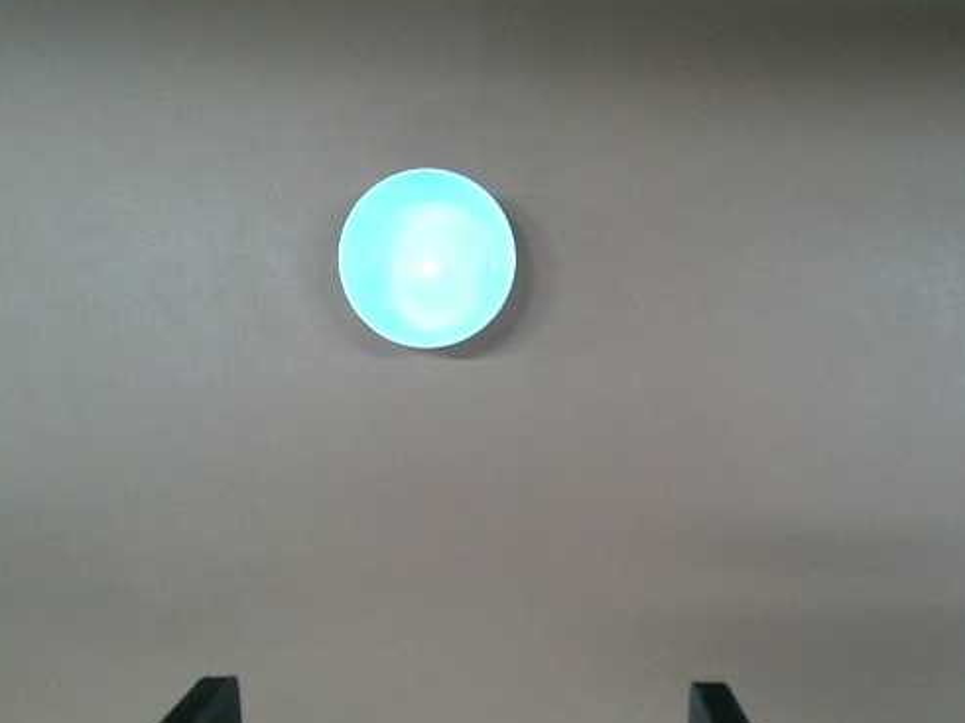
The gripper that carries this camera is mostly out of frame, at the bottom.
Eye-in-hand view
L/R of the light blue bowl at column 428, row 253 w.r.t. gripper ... left
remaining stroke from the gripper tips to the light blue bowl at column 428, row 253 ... 41 cm
